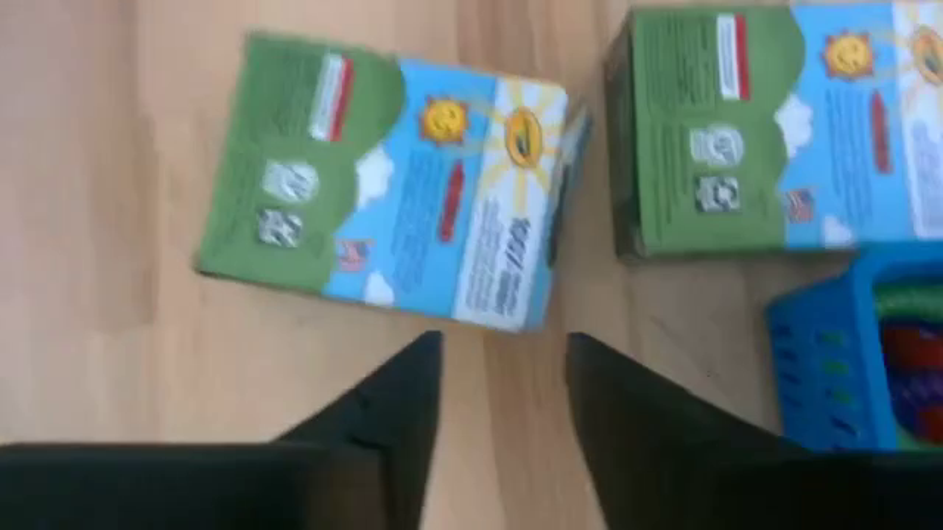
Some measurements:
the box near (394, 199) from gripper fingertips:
5.5 centimetres
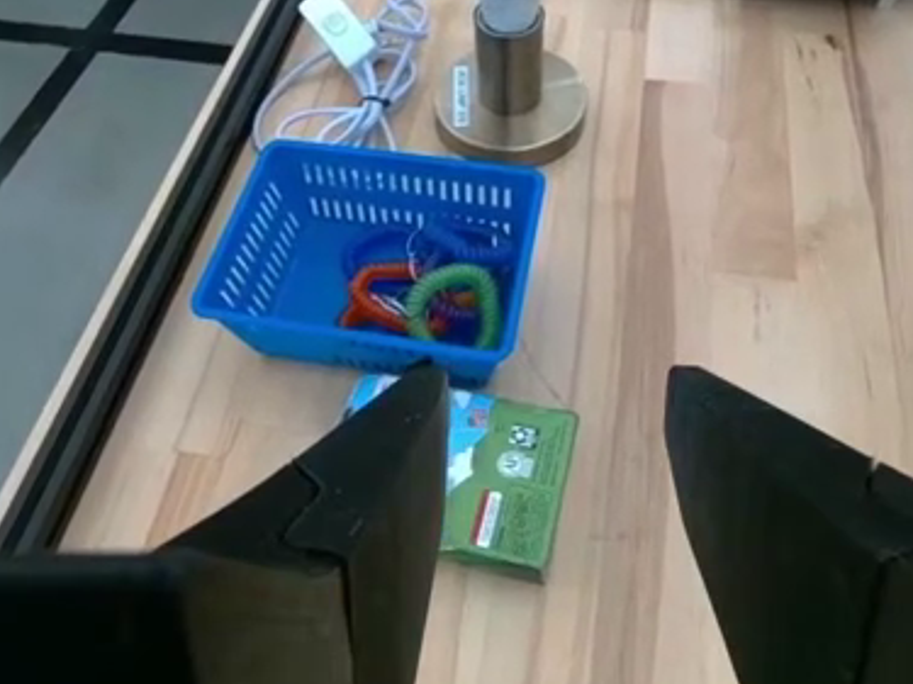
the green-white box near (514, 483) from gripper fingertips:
24.6 centimetres
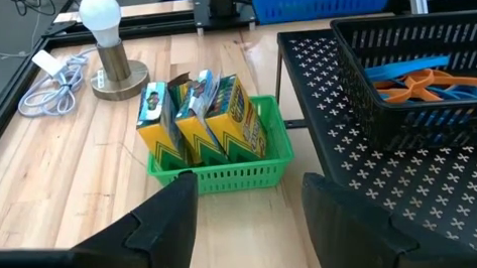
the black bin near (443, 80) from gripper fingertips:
27.1 centimetres
